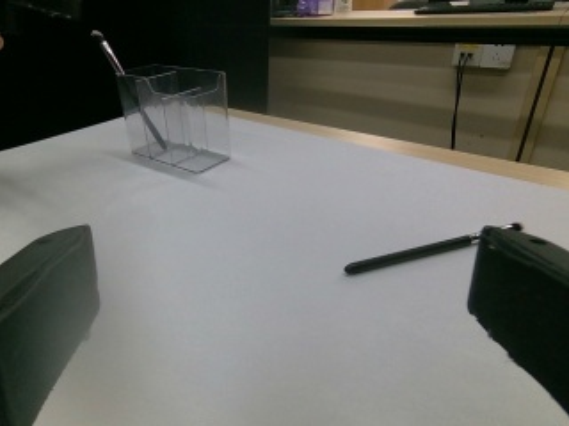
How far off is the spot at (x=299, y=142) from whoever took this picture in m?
0.503
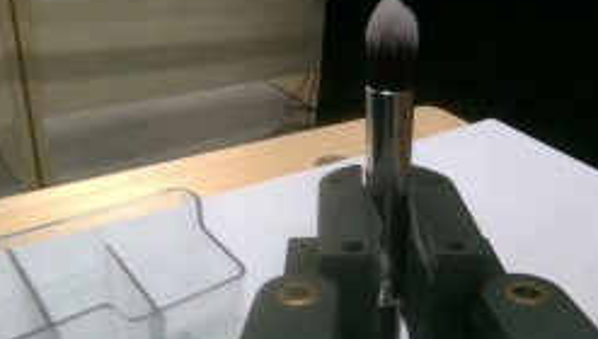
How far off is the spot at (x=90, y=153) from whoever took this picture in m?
1.772
